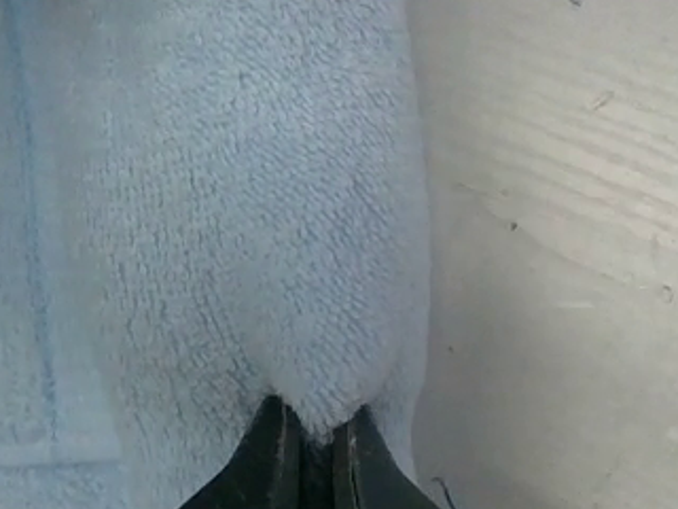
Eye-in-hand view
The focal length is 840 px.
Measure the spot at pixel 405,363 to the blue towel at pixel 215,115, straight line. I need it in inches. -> 2.1 in
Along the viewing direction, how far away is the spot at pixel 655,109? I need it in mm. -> 176 mm
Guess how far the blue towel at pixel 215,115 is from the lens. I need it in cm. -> 14.5 cm
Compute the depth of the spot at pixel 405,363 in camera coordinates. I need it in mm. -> 148 mm
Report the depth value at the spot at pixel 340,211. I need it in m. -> 0.141 m
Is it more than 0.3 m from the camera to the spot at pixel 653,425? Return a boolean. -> False
